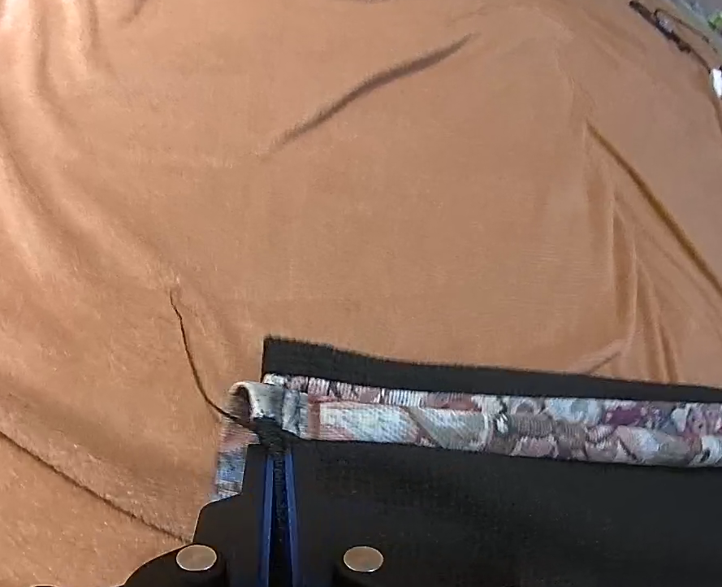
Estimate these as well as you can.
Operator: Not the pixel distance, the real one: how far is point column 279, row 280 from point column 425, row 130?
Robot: Around 0.109 metres
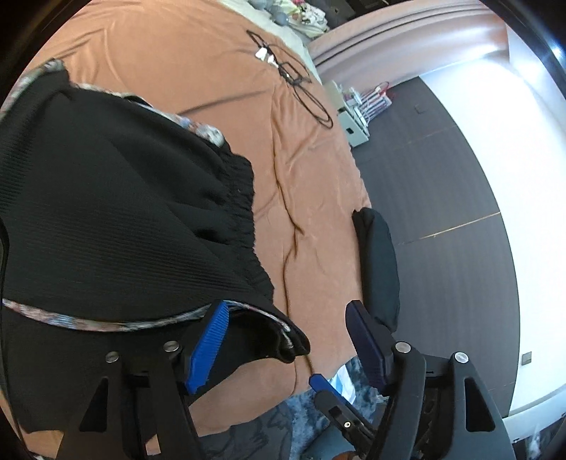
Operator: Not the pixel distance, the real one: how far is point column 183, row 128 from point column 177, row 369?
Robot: Around 0.187 metres
